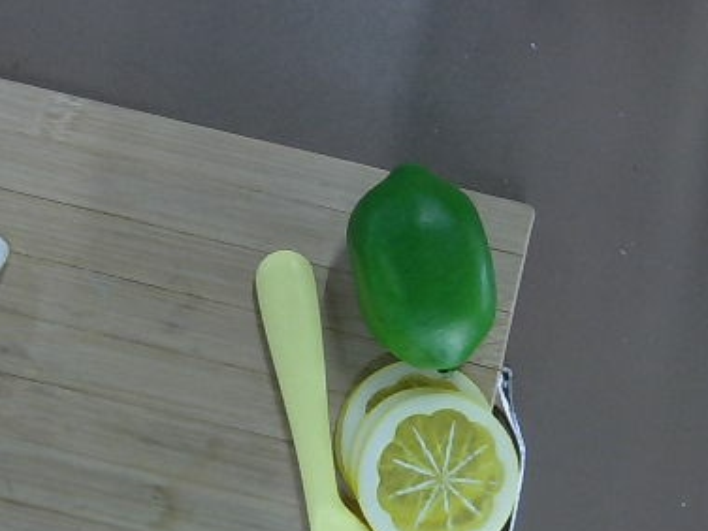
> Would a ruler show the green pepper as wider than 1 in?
yes
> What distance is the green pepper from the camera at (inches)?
11.3
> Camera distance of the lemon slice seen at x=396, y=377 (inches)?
12.6
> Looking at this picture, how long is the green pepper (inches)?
2.8
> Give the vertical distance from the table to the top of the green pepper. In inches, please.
2.3
